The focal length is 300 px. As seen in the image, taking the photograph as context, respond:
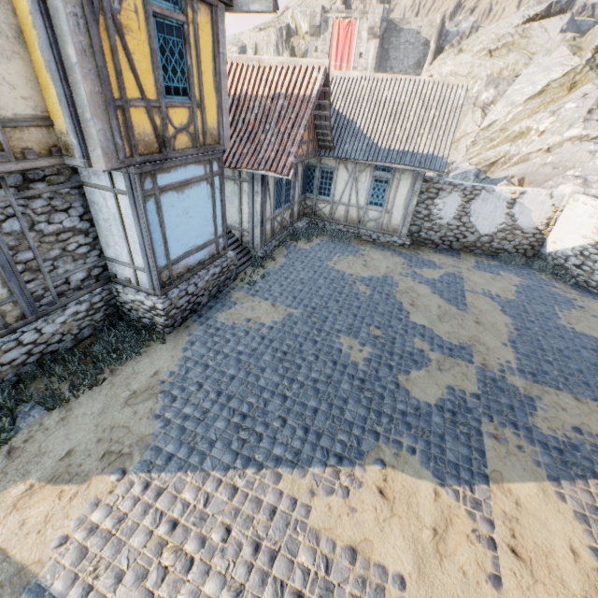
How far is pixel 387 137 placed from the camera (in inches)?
486

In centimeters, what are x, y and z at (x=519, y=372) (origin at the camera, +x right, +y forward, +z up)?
(566, 769, -189)

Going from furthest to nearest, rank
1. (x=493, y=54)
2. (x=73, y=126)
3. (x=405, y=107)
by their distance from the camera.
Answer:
(x=493, y=54), (x=405, y=107), (x=73, y=126)

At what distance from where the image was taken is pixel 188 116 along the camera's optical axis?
6.81m

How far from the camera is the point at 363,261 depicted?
12.4 metres

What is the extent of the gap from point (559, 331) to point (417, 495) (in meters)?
7.86

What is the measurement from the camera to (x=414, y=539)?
452 cm

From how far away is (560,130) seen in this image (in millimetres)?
18734

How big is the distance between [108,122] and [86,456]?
227 inches

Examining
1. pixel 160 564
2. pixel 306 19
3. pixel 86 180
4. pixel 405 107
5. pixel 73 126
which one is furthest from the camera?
pixel 306 19

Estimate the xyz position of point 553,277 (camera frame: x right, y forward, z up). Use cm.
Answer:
(1049, 1232, 87)

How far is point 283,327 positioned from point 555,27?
1706 inches

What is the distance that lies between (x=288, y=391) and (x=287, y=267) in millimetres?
5722

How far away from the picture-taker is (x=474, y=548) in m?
4.49

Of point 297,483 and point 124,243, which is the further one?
point 124,243

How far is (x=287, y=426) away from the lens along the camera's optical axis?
589 centimetres

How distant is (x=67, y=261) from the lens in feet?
21.8

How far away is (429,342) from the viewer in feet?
27.5

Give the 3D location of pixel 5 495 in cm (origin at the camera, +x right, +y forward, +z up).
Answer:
(-448, 455, -300)

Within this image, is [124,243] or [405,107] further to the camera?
[405,107]

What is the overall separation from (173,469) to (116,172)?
571 cm

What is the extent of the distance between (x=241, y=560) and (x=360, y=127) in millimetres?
14324

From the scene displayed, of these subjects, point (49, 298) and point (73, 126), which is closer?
point (73, 126)
